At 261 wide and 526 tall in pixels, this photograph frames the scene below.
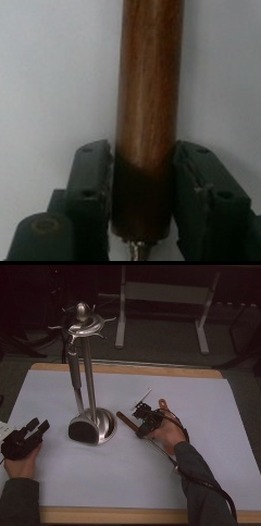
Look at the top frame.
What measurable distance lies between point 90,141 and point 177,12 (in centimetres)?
4.8

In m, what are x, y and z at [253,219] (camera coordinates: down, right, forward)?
(0.018, 0.025, 0.073)

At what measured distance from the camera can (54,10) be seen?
116 millimetres

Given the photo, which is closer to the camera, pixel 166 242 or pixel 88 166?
pixel 88 166

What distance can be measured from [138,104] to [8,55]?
0.054m

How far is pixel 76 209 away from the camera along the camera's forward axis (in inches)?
2.81

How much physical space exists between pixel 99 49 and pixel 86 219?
0.205 ft

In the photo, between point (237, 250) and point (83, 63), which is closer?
point (237, 250)

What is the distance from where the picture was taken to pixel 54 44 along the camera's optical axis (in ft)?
0.380

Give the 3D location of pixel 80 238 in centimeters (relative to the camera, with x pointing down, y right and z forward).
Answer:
(2.3, -1.1, 7.3)

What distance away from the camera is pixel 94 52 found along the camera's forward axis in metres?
0.116

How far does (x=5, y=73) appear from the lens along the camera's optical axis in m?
0.115

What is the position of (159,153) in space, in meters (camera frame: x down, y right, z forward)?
(0.006, 0.007, 0.089)

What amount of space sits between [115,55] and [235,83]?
0.039 metres

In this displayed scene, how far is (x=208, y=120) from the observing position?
115mm

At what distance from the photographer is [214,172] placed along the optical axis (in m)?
0.082

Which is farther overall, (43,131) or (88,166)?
(43,131)

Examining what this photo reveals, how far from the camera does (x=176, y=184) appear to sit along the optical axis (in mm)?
91

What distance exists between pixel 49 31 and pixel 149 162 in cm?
5.8

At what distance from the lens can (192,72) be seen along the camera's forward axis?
4.54 inches
